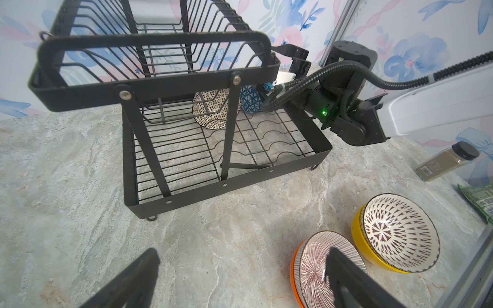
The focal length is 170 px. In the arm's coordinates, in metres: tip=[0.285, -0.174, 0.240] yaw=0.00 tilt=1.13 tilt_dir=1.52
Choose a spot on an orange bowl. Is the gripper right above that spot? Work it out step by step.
Orange bowl: pixel (292, 274)
Spot straight below the gripper: (223, 287)
Gap right in the image: about 0.096 m
Gap up in the image: about 0.011 m
Image right, in the arm's axes = (cos(yaw), sin(yaw)) = (cos(0.00), sin(0.00)) = (1.000, 0.000)
Image up, in the arm's axes = (-sin(yaw), cos(yaw)) = (0.000, 1.000)
Move = gap right * image right + gap up * image up = 0.096 * (1.000, 0.000) + 0.011 * (0.000, 1.000) = (0.096, 0.011) m
Target = tip + move = (0.285, -0.174) + (0.096, 0.011) = (0.381, -0.163) m
Distance to move = sqrt(0.096^2 + 0.011^2) = 0.097 m
Lined up (within 0.02 m)? 0.097 >= 0.02, so no
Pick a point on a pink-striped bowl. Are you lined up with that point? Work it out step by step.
Pink-striped bowl: pixel (312, 266)
Spot straight below the gripper: (223, 287)
Gap right in the image: about 0.141 m
Gap up in the image: about 0.024 m
Image right, in the arm's axes = (cos(yaw), sin(yaw)) = (cos(0.00), sin(0.00)) = (1.000, 0.000)
Image up, in the arm's axes = (-sin(yaw), cos(yaw)) = (0.000, 1.000)
Move = gap right * image right + gap up * image up = 0.141 * (1.000, 0.000) + 0.024 * (0.000, 1.000) = (0.141, 0.024) m
Target = tip + move = (0.285, -0.174) + (0.141, 0.024) = (0.426, -0.150) m
Distance to move = sqrt(0.141^2 + 0.024^2) = 0.143 m
Lined up (within 0.02 m)? 0.143 >= 0.02, so no
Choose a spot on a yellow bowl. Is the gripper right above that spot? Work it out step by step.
Yellow bowl: pixel (359, 240)
Spot straight below the gripper: (223, 287)
Gap right in the image: about 0.232 m
Gap up in the image: about 0.061 m
Image right, in the arm's axes = (cos(yaw), sin(yaw)) = (cos(0.00), sin(0.00)) = (1.000, 0.000)
Image up, in the arm's axes = (-sin(yaw), cos(yaw)) = (0.000, 1.000)
Move = gap right * image right + gap up * image up = 0.232 * (1.000, 0.000) + 0.061 * (0.000, 1.000) = (0.232, 0.061) m
Target = tip + move = (0.285, -0.174) + (0.232, 0.061) = (0.517, -0.113) m
Distance to move = sqrt(0.232^2 + 0.061^2) = 0.240 m
Lined up (within 0.02 m)? 0.240 >= 0.02, so no
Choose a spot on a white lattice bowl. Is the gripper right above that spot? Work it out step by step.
White lattice bowl: pixel (397, 234)
Spot straight below the gripper: (223, 287)
Gap right in the image: about 0.315 m
Gap up in the image: about 0.072 m
Image right, in the arm's axes = (cos(yaw), sin(yaw)) = (cos(0.00), sin(0.00)) = (1.000, 0.000)
Image up, in the arm's axes = (-sin(yaw), cos(yaw)) = (0.000, 1.000)
Move = gap right * image right + gap up * image up = 0.315 * (1.000, 0.000) + 0.072 * (0.000, 1.000) = (0.315, 0.072) m
Target = tip + move = (0.285, -0.174) + (0.315, 0.072) = (0.600, -0.102) m
Distance to move = sqrt(0.315^2 + 0.072^2) = 0.323 m
Lined up (within 0.02 m)? 0.323 >= 0.02, so no
